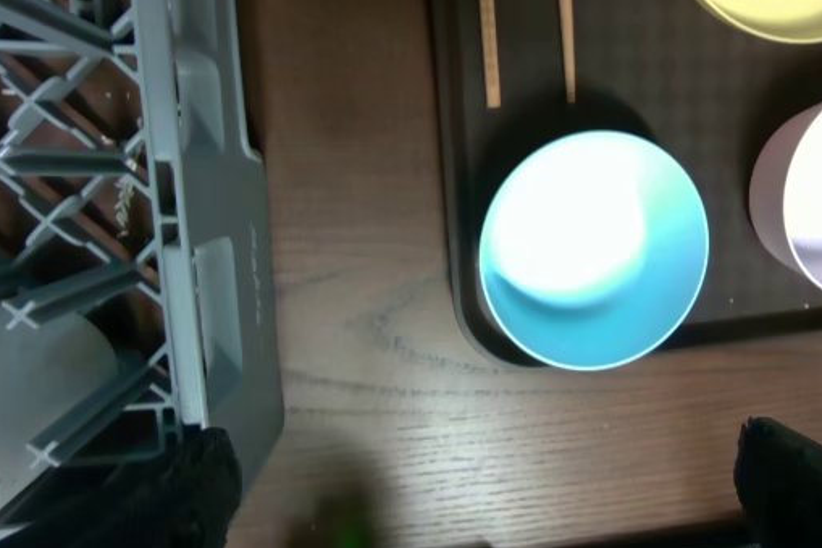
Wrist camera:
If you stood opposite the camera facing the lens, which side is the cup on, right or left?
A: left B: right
A: left
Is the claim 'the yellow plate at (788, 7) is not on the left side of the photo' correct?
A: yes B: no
A: yes
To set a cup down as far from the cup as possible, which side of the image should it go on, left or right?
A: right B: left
B: left
